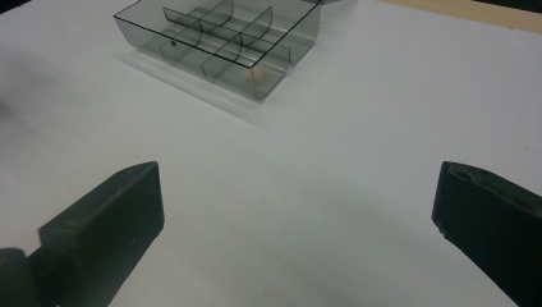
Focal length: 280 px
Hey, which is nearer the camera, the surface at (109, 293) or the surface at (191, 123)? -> The surface at (109, 293)
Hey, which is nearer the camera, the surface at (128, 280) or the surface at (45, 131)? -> The surface at (128, 280)
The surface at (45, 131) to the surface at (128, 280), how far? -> 180 millimeters
